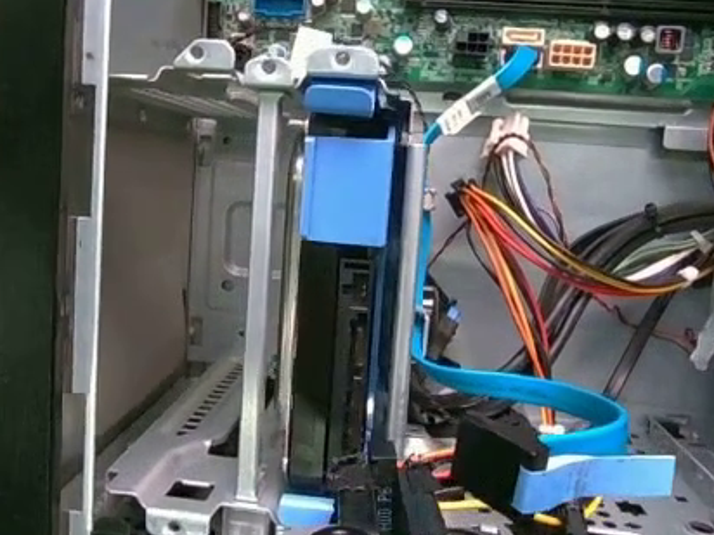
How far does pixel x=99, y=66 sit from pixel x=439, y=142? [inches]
~7.2 inches

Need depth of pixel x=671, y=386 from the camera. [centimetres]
~32.5 centimetres

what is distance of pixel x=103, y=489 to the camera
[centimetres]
~18.3 centimetres

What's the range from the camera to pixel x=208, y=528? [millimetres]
~182 millimetres

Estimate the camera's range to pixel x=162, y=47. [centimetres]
~25.8 centimetres

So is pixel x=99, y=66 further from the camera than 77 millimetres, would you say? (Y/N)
Y

